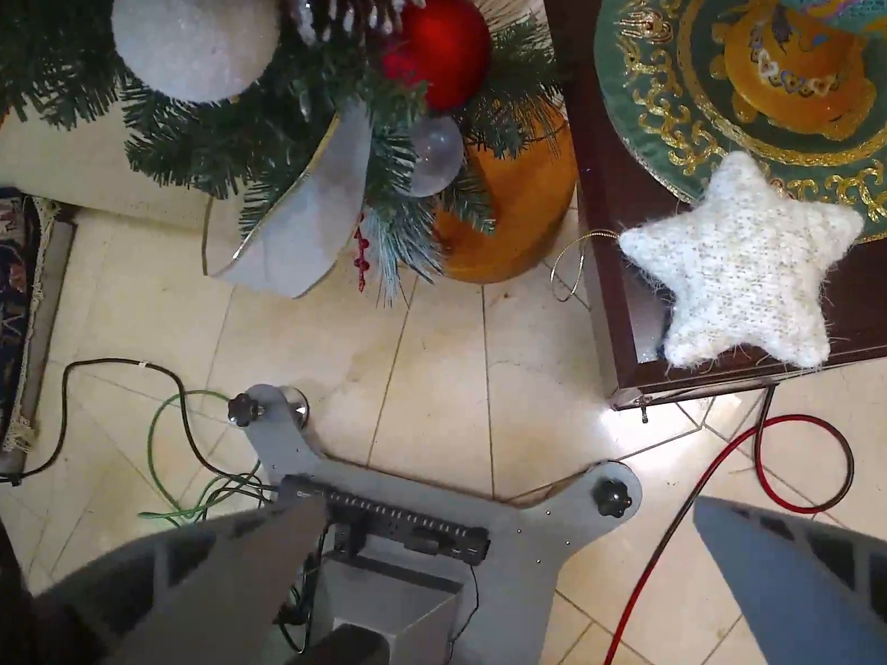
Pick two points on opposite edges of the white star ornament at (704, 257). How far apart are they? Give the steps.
Physical size: about 11.0 cm
Edge pixels: (619, 235), (821, 288)
Apparent size = sqrt((821 - 619)^2 + (288 - 235)^2) = 209 px
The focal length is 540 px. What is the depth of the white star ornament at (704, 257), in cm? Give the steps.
Depth = focal length * physical size / apparent size = 540 * 11.0 / 209 = 28.4 cm
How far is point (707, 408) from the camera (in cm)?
96.5
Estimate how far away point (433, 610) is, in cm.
83.6
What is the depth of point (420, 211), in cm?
49.6
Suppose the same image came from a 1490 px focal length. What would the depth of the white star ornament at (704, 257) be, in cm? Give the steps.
Depth = focal length * physical size / apparent size = 1490 * 11.0 / 209 = 78.4 cm
